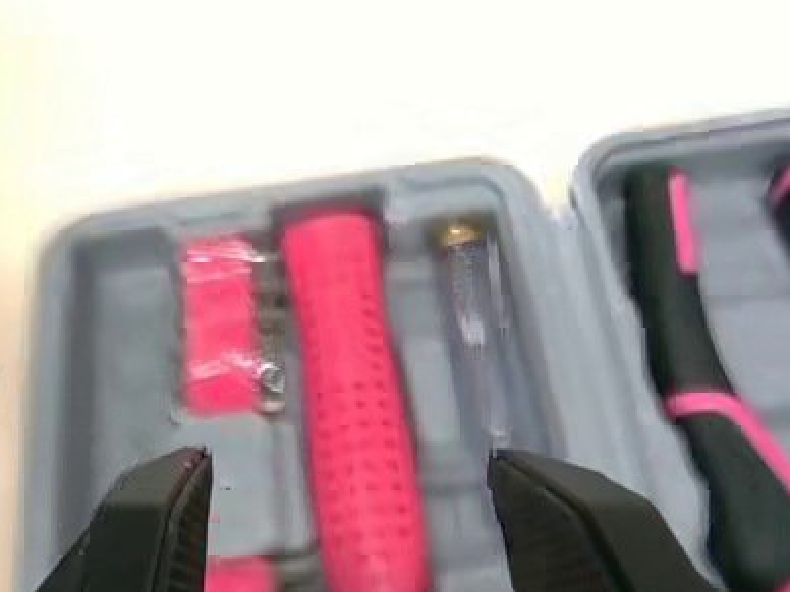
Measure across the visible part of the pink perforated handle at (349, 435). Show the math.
Physical size ≈ 2.1 cm
Edges: (306, 442), (406, 426)
Size in the image = √((406 - 306)² + (442 - 426)²) = 101 px
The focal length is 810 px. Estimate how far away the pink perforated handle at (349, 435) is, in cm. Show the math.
Depth = focal length · physical size / size in the image = 810 · 2.1 / 101 = 16.8 cm
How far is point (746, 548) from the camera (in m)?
0.149
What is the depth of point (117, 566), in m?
0.070
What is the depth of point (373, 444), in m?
0.166
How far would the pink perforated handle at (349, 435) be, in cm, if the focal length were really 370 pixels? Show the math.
Depth = focal length · physical size / size in the image = 370 · 2.1 / 101 = 7.7 cm
